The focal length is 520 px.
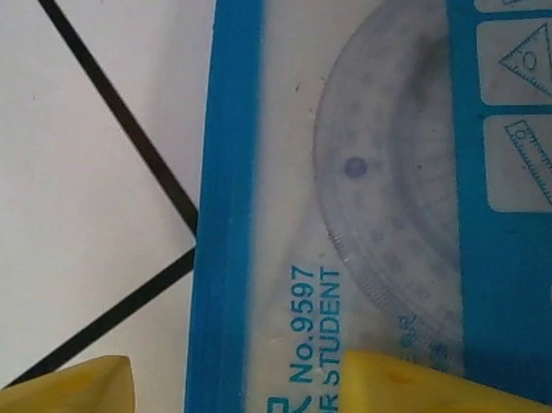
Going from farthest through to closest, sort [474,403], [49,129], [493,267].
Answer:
[49,129], [493,267], [474,403]

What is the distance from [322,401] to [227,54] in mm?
77

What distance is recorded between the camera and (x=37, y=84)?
12.8 cm

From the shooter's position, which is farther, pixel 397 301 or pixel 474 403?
pixel 397 301

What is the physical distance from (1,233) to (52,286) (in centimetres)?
2.0

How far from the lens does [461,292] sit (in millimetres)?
98

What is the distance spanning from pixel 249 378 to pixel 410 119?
0.200ft

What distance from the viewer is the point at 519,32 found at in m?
0.11

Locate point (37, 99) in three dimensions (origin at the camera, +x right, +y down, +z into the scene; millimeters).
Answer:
(-61, -27, 127)

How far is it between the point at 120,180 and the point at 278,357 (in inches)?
2.08

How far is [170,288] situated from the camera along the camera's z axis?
0.357 ft

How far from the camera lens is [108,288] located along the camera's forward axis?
4.37 inches

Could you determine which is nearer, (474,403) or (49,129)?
(474,403)

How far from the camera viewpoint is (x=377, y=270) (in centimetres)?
10.2

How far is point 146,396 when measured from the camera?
104mm

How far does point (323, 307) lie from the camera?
10.2cm

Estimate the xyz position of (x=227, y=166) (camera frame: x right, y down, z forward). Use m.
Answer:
(-0.011, -0.009, 0.112)
